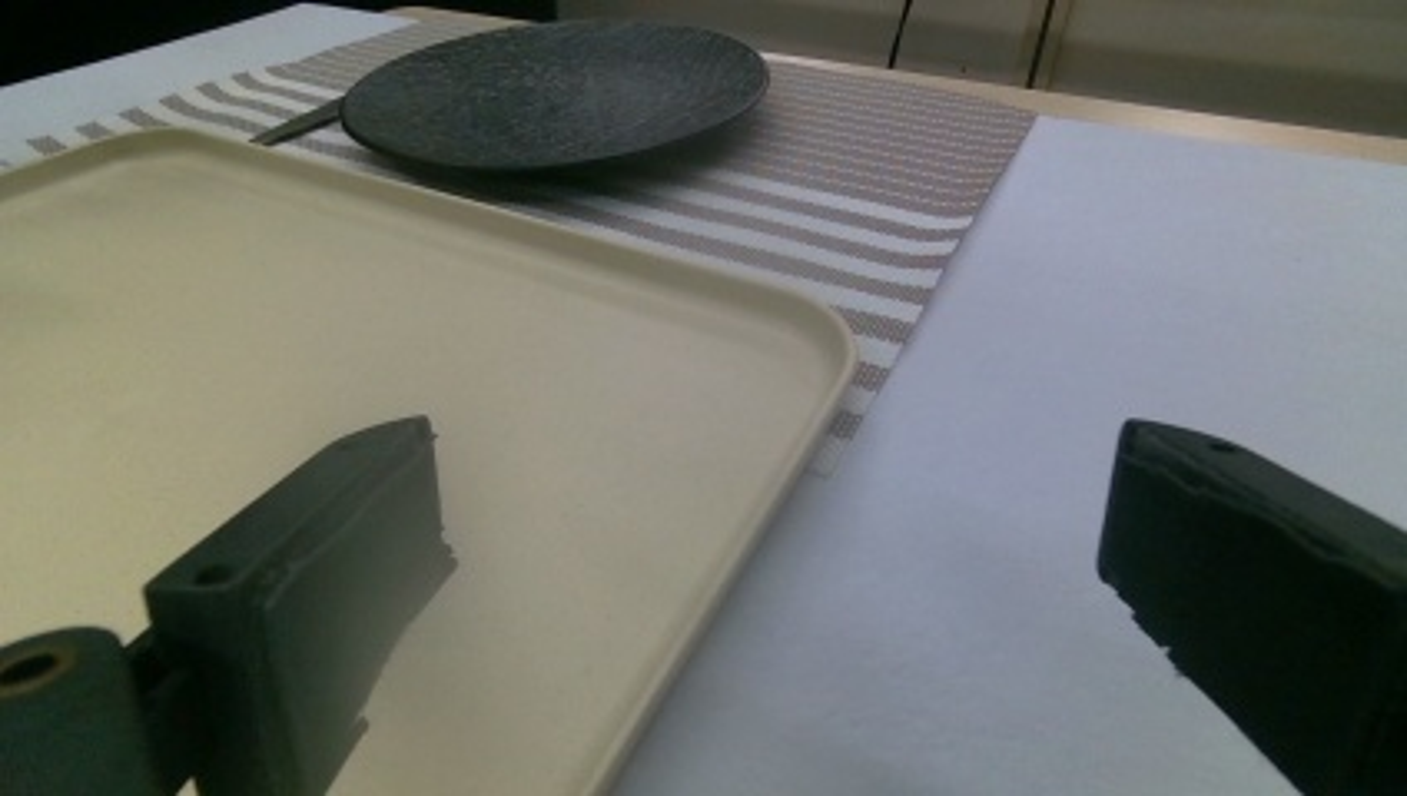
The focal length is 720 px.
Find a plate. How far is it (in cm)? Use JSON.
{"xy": [555, 94], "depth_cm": 37.8}
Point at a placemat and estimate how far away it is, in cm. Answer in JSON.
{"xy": [824, 197], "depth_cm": 29.8}
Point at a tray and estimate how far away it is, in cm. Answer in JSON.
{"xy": [260, 303], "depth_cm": 24.8}
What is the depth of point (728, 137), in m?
0.341
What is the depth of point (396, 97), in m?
0.362
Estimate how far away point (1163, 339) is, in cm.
22.7
